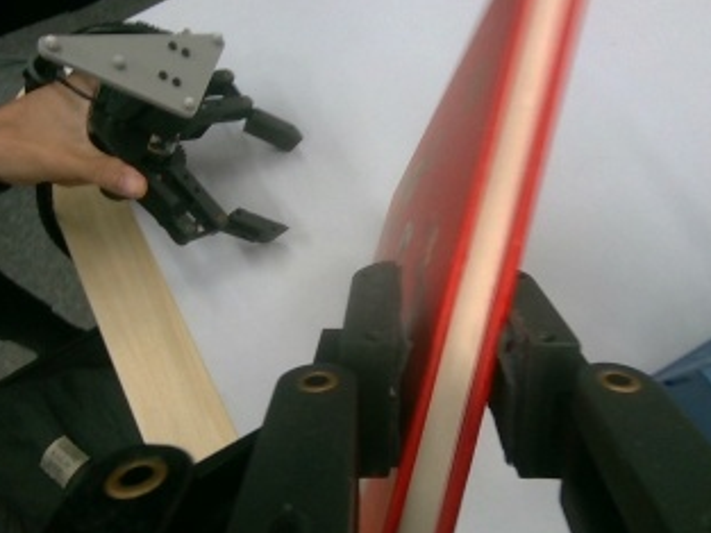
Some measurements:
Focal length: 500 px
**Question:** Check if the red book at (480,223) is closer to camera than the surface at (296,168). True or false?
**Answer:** true

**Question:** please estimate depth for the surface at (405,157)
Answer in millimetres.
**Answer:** ~380 millimetres

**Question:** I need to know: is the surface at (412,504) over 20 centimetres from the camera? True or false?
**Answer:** false

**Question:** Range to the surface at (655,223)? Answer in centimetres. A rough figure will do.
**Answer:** ~33 centimetres

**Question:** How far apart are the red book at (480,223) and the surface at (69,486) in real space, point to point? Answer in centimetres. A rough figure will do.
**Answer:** ~46 centimetres

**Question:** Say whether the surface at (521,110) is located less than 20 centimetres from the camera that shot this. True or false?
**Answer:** true

